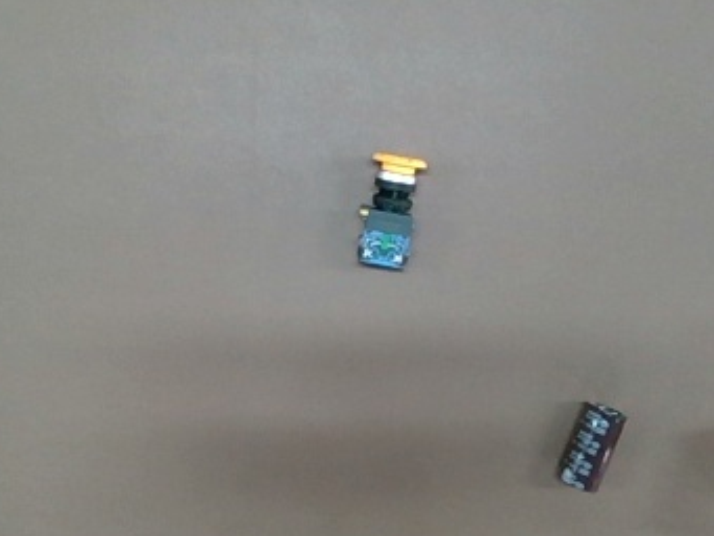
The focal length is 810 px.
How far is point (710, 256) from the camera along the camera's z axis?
0.61m

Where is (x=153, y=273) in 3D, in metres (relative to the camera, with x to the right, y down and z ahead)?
(-0.155, 0.004, 0.609)

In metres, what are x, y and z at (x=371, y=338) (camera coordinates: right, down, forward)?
(0.010, 0.054, 0.616)

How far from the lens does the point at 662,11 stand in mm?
594

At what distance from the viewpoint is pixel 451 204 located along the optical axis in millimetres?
606

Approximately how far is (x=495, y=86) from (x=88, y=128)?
30.1 cm

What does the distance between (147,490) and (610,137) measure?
0.44 metres

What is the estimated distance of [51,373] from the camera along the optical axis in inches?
24.23

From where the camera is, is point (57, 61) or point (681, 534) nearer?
point (57, 61)

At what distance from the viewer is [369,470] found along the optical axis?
627 millimetres

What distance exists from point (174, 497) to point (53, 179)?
26.4 centimetres

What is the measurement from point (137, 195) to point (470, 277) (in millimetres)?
257

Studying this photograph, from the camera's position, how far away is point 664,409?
0.62 m

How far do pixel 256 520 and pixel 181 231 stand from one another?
23.4cm

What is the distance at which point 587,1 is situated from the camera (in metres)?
0.59

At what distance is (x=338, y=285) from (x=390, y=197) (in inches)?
3.09

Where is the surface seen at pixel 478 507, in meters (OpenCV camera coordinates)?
(0.094, 0.187, 0.631)

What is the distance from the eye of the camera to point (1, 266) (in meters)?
0.61

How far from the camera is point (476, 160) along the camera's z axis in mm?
603
